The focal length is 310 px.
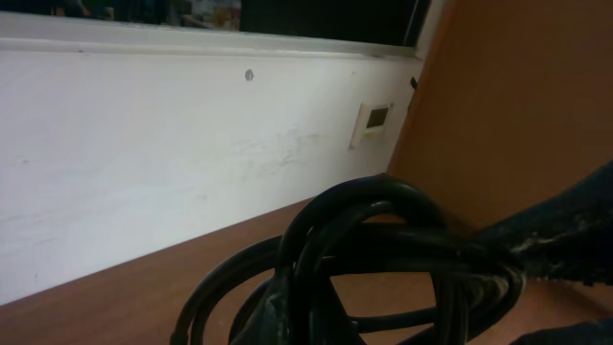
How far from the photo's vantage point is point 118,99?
0.42m

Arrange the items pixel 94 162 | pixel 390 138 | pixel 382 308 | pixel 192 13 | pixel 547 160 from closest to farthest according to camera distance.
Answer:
pixel 94 162 < pixel 192 13 < pixel 382 308 < pixel 547 160 < pixel 390 138

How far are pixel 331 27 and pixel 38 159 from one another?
606 millimetres

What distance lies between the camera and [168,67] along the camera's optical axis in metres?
0.45

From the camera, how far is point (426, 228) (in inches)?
3.77

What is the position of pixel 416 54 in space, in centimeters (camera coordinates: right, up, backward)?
(32.2, 35.1, -91.3)

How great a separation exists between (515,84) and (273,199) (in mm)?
651

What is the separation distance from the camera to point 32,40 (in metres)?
0.35

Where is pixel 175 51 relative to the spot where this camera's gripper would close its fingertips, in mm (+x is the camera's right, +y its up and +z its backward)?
(-188, 209, -350)

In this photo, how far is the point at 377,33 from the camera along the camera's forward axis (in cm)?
83.4

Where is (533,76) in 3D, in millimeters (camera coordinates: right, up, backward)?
(530, 226, -718)

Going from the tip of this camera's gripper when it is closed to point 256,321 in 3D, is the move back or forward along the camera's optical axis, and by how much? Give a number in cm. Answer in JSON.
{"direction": "back", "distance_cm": 3.2}

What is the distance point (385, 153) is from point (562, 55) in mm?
492

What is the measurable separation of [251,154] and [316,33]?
313 mm

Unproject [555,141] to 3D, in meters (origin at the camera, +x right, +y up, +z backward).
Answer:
(0.573, 0.073, -0.711)

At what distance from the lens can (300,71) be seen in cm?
61.1

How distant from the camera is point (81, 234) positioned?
484 millimetres

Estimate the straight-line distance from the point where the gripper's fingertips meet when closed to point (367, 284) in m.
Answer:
0.57

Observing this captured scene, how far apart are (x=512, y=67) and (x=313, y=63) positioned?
0.50 metres

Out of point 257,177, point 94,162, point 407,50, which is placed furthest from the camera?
point 407,50

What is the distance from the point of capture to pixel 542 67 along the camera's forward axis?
2.308 ft

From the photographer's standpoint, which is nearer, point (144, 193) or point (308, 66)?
point (144, 193)

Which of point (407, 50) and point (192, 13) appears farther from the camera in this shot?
point (407, 50)

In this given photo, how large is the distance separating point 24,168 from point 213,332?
343 mm

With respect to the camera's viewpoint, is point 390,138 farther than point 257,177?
Yes

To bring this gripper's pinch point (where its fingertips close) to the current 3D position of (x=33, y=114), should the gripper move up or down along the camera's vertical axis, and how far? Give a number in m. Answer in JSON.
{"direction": "up", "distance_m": 0.105}

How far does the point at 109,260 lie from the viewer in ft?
1.77
